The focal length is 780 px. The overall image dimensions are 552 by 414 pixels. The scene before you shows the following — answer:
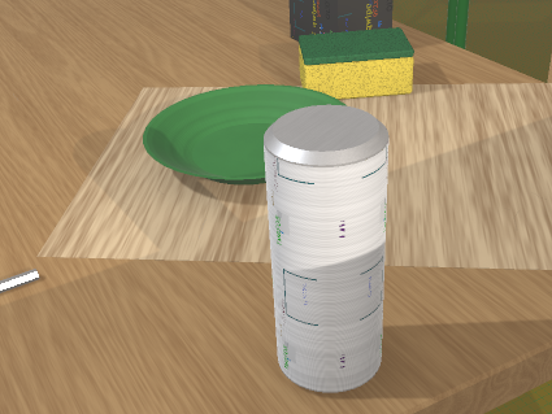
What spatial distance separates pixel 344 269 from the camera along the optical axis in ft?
1.120

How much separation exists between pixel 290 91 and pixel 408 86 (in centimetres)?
10.5

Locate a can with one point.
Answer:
(327, 243)

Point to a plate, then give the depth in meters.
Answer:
(225, 130), 0.636 meters

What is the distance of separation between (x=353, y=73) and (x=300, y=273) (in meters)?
0.359

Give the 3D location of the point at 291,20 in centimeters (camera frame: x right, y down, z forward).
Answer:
(1.6, -19.0, 81.1)

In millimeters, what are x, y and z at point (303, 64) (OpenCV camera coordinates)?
(23, -121, 676)

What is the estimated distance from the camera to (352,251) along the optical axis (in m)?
0.338

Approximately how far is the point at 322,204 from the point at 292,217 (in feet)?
0.052

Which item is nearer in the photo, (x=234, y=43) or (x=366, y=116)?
(x=366, y=116)

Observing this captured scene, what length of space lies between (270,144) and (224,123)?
31.9 centimetres

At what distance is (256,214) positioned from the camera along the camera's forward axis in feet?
1.742

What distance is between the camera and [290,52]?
78.9cm

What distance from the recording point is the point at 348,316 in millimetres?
356

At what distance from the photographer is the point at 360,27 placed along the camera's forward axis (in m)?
0.751

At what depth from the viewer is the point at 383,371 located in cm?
39.6

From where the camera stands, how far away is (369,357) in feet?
1.238

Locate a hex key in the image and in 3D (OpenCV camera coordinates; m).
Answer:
(1, 287), at (-0.166, 0.049, 0.467)
